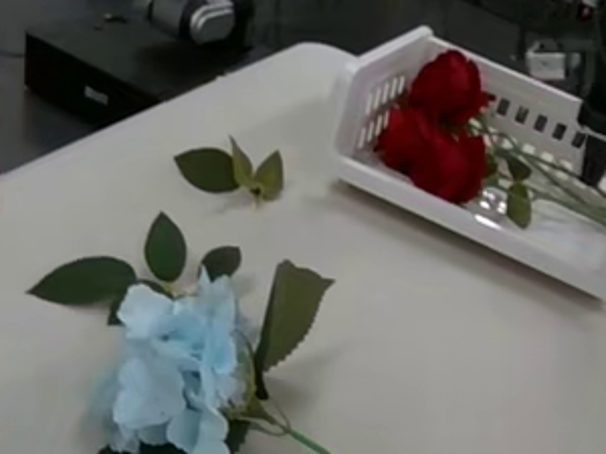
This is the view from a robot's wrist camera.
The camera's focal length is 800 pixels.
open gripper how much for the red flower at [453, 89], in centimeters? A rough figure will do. Looks like 8 cm.
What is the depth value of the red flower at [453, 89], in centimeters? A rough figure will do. The depth is 87 cm.
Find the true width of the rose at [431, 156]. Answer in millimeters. Approximately 64 mm.
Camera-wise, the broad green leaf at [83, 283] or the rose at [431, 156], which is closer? The broad green leaf, it seems.
